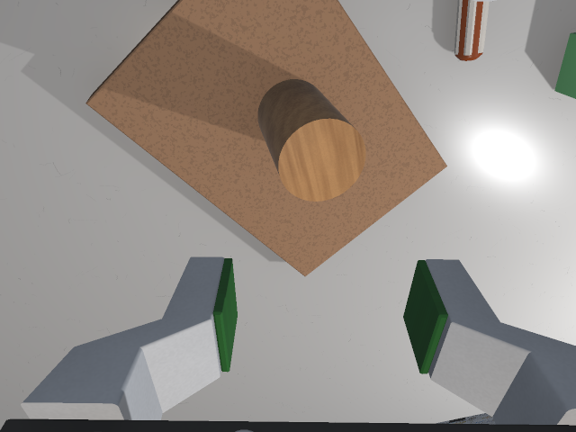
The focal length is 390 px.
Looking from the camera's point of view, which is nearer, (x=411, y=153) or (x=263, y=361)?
(x=411, y=153)

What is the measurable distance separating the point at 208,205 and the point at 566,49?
303mm

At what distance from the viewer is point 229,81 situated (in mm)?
247

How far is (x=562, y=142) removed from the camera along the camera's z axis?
0.357 meters

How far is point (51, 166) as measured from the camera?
27.4 cm

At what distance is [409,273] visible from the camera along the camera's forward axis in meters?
0.410

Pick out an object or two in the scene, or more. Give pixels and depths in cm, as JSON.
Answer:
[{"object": "box", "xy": [219, 96], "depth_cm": 25.1}, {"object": "cylinder", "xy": [310, 141], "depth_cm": 19.9}]

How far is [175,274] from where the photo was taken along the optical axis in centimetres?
34.7

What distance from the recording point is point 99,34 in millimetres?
237

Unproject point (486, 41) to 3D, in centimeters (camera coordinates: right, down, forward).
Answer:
(14.6, -12.8, 29.0)

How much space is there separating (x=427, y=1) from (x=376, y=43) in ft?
0.137

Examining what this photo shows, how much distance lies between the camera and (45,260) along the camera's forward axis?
1.028 ft

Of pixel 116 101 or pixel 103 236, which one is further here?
pixel 103 236

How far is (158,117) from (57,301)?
0.648ft

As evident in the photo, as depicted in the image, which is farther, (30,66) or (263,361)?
(263,361)

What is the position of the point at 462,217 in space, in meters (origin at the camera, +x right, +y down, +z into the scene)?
(0.168, 0.001, 0.382)

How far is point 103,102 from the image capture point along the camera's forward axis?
0.238 metres

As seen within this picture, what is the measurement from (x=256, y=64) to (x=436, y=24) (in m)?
0.133
